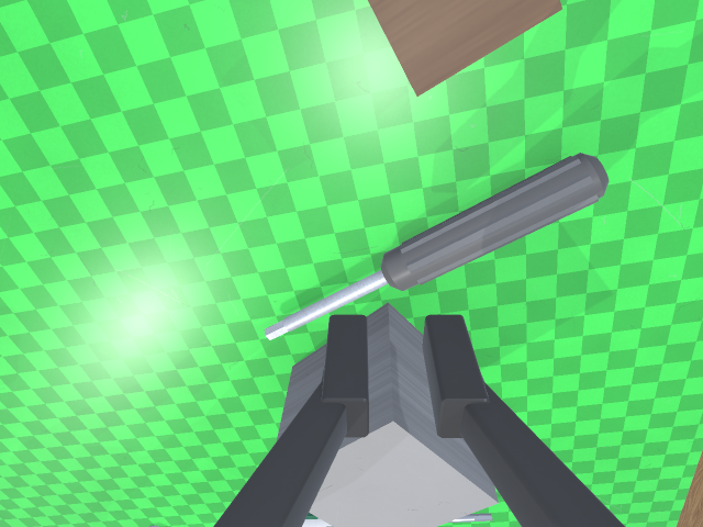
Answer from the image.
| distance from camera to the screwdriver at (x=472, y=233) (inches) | 5 |
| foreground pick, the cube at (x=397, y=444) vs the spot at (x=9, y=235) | cube at (x=397, y=444) |
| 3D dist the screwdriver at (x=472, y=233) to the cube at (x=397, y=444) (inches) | 3 |
